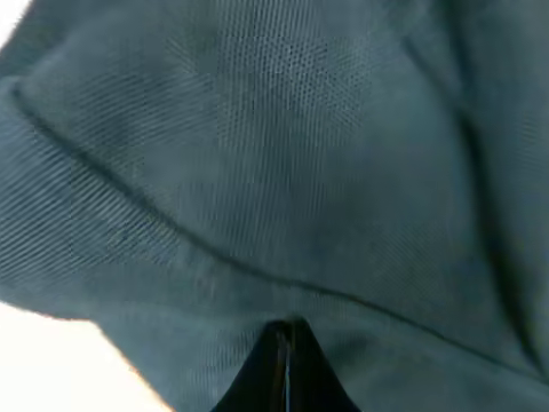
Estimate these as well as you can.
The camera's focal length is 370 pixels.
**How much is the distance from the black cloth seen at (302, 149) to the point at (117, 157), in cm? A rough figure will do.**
about 5 centimeters

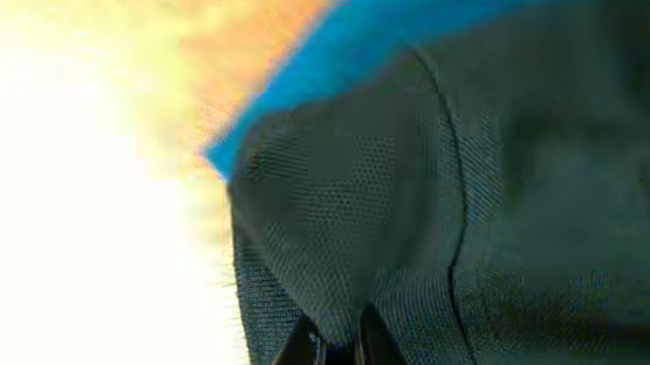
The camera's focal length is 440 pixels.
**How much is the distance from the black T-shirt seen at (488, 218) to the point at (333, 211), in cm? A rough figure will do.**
about 6 centimeters

